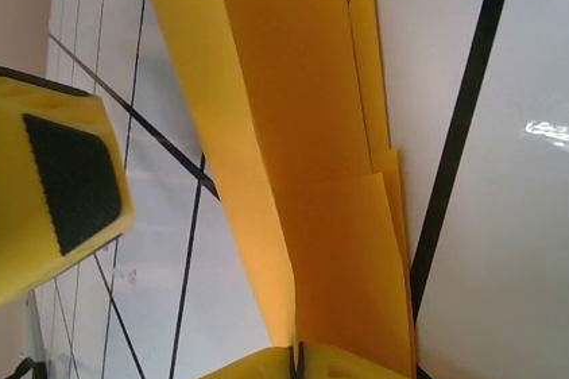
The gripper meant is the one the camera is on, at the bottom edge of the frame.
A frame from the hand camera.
**The orange-yellow paper sheet at (x=267, y=22): does the gripper go up or down in its camera picture to point straight at it? Tell me briefly.**
Up.

**What's the along-axis gap between the gripper tips and the orange-yellow paper sheet at (x=267, y=22)? Round it. Tell me briefly.**
5cm more.

